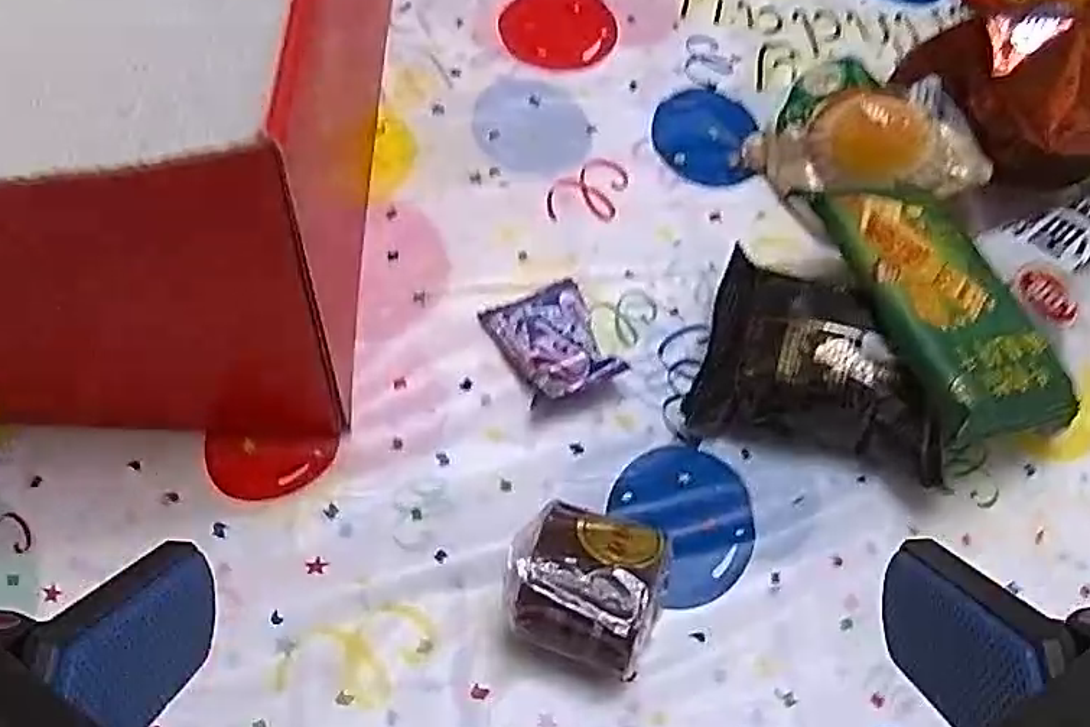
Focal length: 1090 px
Suppose the green packet @ (950, 298) gets bumped leftward in the photo. Does that move it toward the centre?
Yes.

A person stands in front of the camera, facing it. Which of their hands, left or right, is farther from the orange foil bag @ (1069, 80)?
Right.

If you stood in front of the camera looking at it, would the black packet @ (793, 357) be on your left?
Yes.

Calling sorted(objects, key=lambda o: o.y) on pixel coordinates with y pointing down, which is first, the green packet @ (950, 298) or the small dark wrapped sweet @ (586, 588)?
The green packet.

If someone accidentally deleted half the image and the black packet @ (793, 357) survived, which half went, left or right?
Left.

Would shoving the orange foil bag @ (1069, 80) rightward bring it closer to the middle of the picture?
No.

